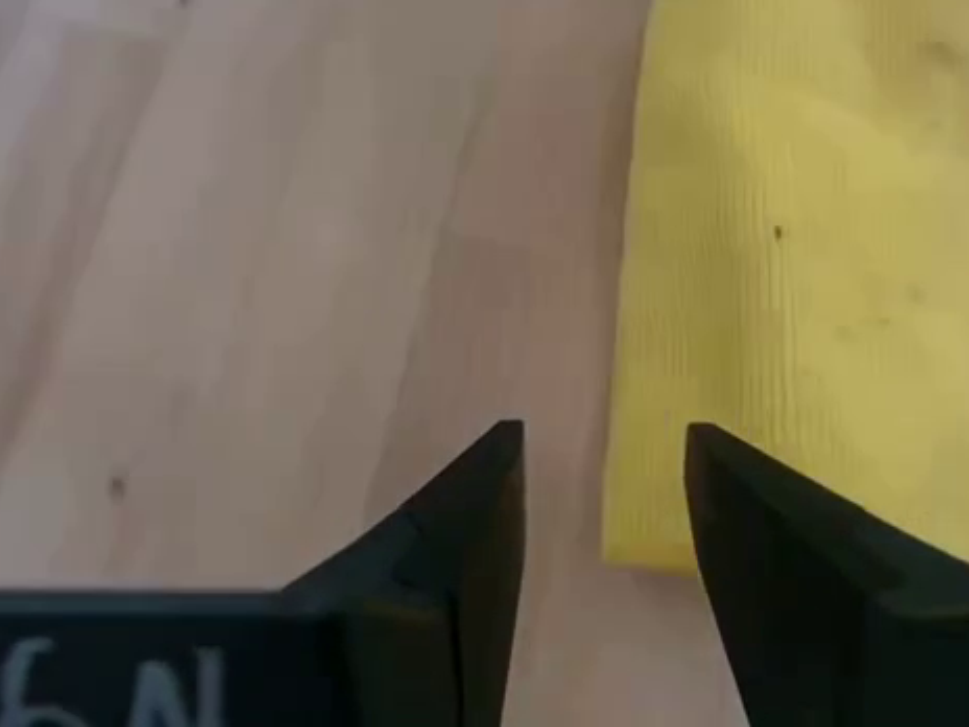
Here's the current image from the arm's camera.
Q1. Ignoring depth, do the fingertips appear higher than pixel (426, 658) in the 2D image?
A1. Yes

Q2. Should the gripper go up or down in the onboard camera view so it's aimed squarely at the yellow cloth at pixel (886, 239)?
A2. Up

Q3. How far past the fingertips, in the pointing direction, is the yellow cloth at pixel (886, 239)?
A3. ~5.4 centimetres

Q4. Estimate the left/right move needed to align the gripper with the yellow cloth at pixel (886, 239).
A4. 6.8 centimetres to the right

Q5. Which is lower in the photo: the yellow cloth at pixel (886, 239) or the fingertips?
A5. The fingertips

